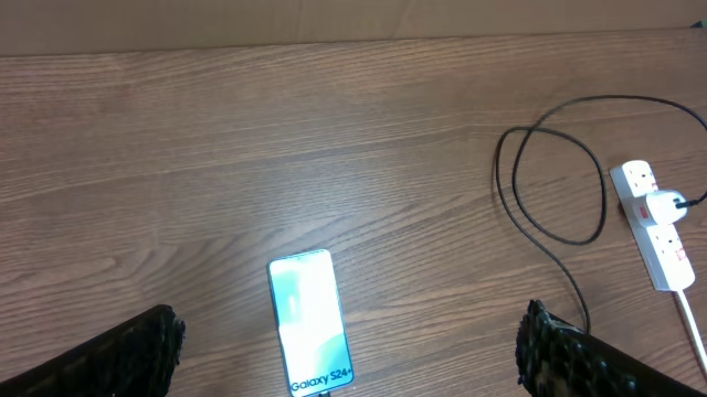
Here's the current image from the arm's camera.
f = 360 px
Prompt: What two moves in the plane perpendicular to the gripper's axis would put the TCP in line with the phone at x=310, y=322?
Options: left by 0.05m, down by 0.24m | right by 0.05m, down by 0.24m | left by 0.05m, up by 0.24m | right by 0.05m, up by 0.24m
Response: left by 0.05m, down by 0.24m

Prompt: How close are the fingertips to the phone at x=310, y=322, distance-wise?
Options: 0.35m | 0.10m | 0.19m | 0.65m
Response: 0.35m

